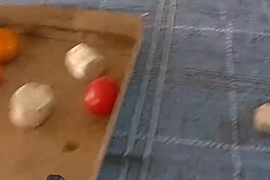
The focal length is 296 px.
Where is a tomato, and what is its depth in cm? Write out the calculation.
Position in the image: (101, 96)
Edges: (94, 115), (107, 76)
Size in pixels = √((107 - 94)² + (115 - 76)²) = 41 px
Real size ≈ 3.2 cm
Distance from the camera = focal length · real size / size in pixels = 296 · 3.2 / 41 = 23.1 cm
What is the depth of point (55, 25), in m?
0.303
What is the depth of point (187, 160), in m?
0.227
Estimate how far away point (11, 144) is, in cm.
20.5
